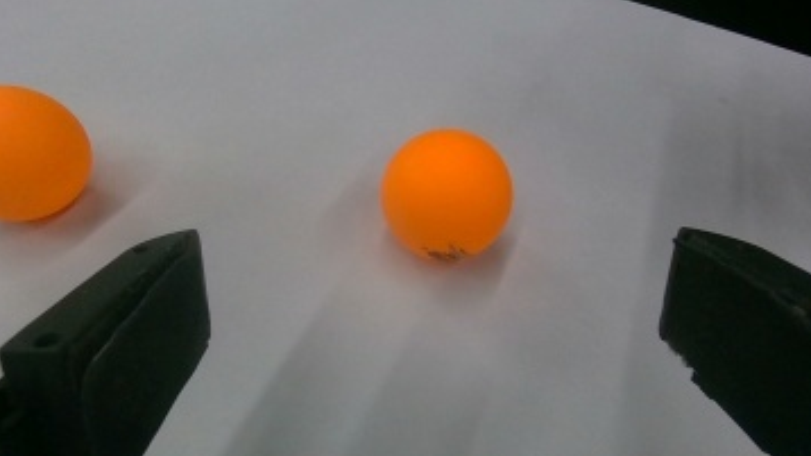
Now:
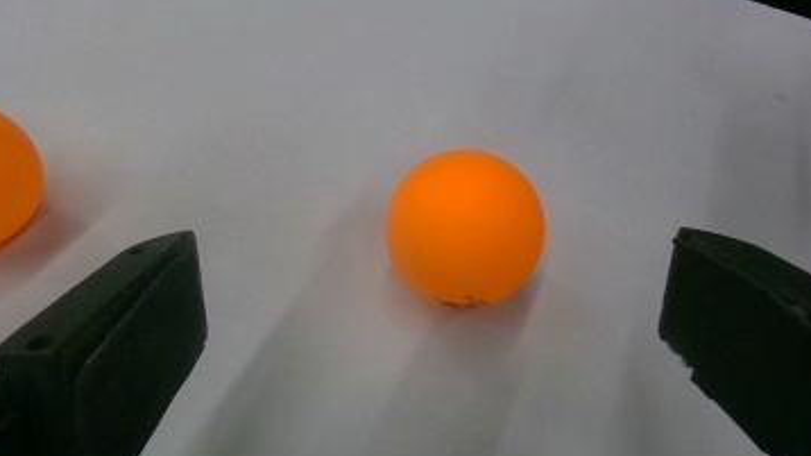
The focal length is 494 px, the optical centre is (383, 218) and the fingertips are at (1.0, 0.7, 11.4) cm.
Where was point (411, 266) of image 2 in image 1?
[403, 223]
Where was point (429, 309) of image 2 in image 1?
[420, 267]
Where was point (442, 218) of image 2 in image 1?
[429, 180]
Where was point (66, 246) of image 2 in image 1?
[108, 219]
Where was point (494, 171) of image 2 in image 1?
[473, 147]
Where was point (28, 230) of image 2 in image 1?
[74, 206]
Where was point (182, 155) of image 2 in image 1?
[205, 146]
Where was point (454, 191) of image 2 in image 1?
[438, 159]
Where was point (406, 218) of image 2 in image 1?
[399, 183]
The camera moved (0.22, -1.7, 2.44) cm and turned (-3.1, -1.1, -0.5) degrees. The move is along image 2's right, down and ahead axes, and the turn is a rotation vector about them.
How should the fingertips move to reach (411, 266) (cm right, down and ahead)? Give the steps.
In image 1: (403, 223)
Lens distortion: small
Corrected for the turn = (403, 223) rotated by (3.1, 1.1, 0.5) degrees = (413, 196)
Parallax in y = 196 - 266 = -70 px
Pixels from centre = 196 - 218 = -22 px
Depth = (focal length * move down - pixels from centre * move ahead) / parallax = (494 * (-1.7) - (-22) * 2.44) / (-70) = (-839.8 - (-53.68)) / (-70) = -786.12 / (-70) = 11.2 cm
Right of the camera = (x - centre x) * depth / focal length = (411 - 383) * 11.2 / 494 = 0.6 cm
Down from the camera = (y - centre y) * depth / focal length = (266 - 218) * 11.2 / 494 = 1.1 cm
From the fingertips = (right, down, depth) - fingertips = (0.6, 1.1, 11.2) - (1.0, 0.7, 11.4) = (-0.4, 0.4, -0.2) cm
If I closed now, would that point be between the fingertips? yes
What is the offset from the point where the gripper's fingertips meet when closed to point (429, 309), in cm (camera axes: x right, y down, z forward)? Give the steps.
In image 1: (420, 267)
Lens distortion: small
Corrected for the turn = (420, 267) rotated by (3.1, 1.1, 0.5) degrees = (429, 241)
Parallax in y = 241 - 309 = -68 px
Pixels from centre = 241 - 218 = 23 px
Depth = (focal length * move down - pixels from centre * move ahead) / parallax = (494 * (-1.7) - 23 * 2.44) / (-68) = (-839.8 - 56.12) / (-68) = -895.92 / (-68) = 13.2 cm
Right of the camera = (x - centre x) * depth / focal length = (429 - 383) * 13.2 / 494 = 1.2 cm
Down from the camera = (y - centre y) * depth / focal length = (309 - 218) * 13.2 / 494 = 2.4 cm
From the fingertips = (right, down, depth) - fingertips = (1.2, 2.4, 13.2) - (1.0, 0.7, 11.4) = (0.2, 1.7, 1.8) cm
If I closed now, would that point be between the fingertips? no
